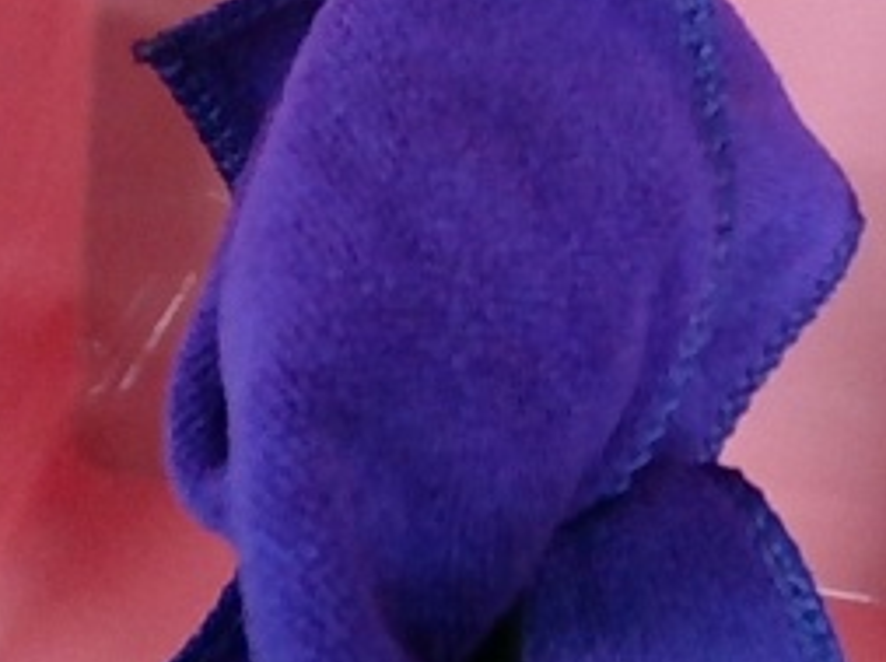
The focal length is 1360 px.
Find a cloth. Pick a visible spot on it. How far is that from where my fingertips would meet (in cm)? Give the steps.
Where the fingertips would meet: at (441, 628), depth ≈ 16.4 cm
Cloth: at (541, 218), depth ≈ 14.3 cm
Ahead = object depth − fingertip depth = 14.3 − 16.4 = -2.1 cm
Right of the fingertips ≈ 1.2 cm
Down from the fingertips ≈ -5.1 cm
Straight-line distance = √(ahead² + right² + down²) = √((-2.1)² + 1.2² + (-5.1)²) = 5.6 cm
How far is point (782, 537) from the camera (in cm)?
17.1
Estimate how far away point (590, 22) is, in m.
0.15
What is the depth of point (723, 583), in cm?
16.4
